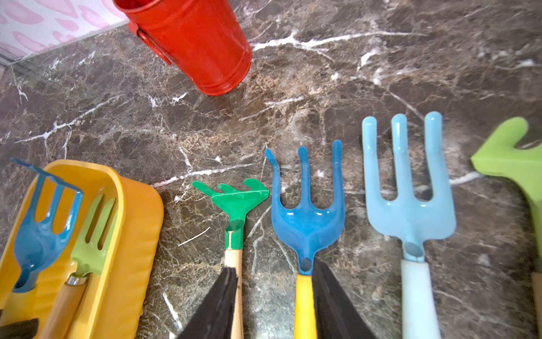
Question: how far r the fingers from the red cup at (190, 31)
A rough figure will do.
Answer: The fingertips are 8 inches from the red cup at (190, 31).

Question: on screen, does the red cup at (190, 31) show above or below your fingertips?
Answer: In the frame, the red cup at (190, 31) is above the fingertips.

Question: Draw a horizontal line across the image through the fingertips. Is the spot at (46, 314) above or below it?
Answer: In the image, the spot at (46, 314) is below the fingertips.

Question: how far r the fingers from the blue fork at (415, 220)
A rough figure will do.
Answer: The fingertips are 5 inches from the blue fork at (415, 220).

